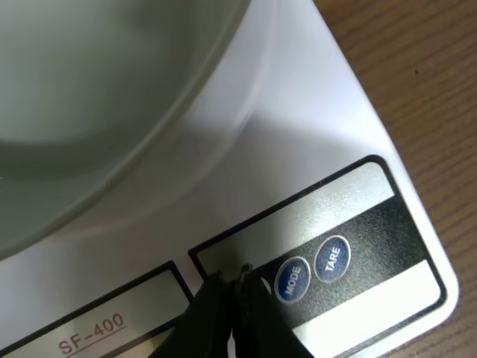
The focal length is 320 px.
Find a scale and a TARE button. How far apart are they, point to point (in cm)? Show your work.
Scale: pixel (332, 118), depth ~ 10.2 cm
TARE button: pixel (334, 260), depth ~ 10.4 cm
Offset across the image ~ 4.5 cm
Depth offset = 10.4 - 10.2 = 0.2 cm
Straight-line distance = sqrt(offset across the image**2 + depth offset**2) = sqrt(4.5**2 + 0.2**2) = 4.5 cm
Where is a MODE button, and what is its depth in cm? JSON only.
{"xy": [293, 280], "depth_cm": 10.4}
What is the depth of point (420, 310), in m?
0.106
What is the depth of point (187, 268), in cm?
10.3
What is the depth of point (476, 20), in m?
0.125
